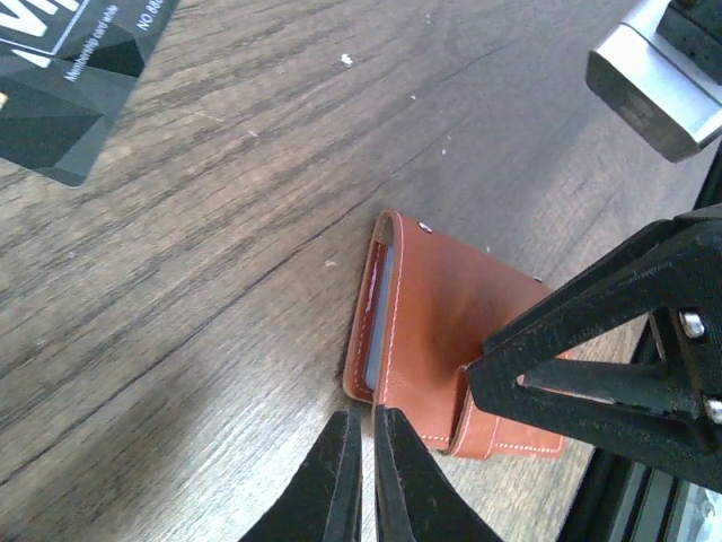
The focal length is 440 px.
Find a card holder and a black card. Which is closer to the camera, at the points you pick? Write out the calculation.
Card holder: at (434, 296), depth ≈ 16.1 cm
Black card: at (73, 55), depth ≈ 12.1 cm
Depths: 12.1 < 16.1
Closer to the camera: black card
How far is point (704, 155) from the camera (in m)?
0.402
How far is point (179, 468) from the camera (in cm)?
12.0
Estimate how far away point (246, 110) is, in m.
0.149
